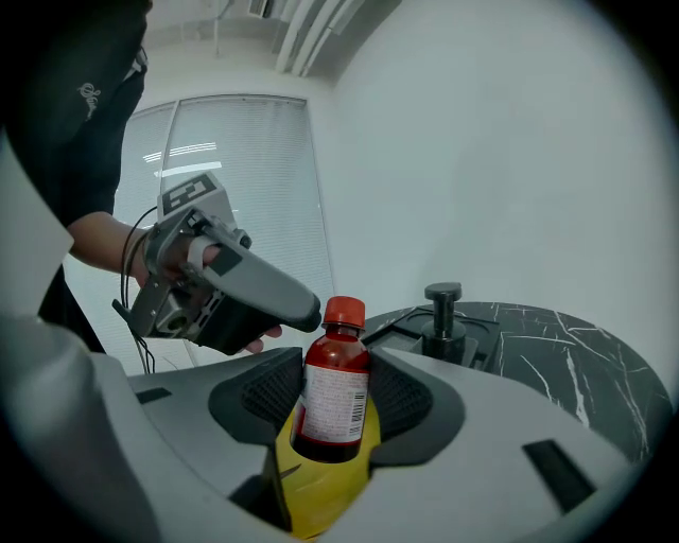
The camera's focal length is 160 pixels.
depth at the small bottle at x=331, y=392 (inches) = 3.0
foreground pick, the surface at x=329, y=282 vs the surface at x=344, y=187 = surface at x=344, y=187
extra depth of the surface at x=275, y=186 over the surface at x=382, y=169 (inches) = 9.4
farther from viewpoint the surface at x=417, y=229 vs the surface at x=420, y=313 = surface at x=417, y=229
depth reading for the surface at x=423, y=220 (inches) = 24.9
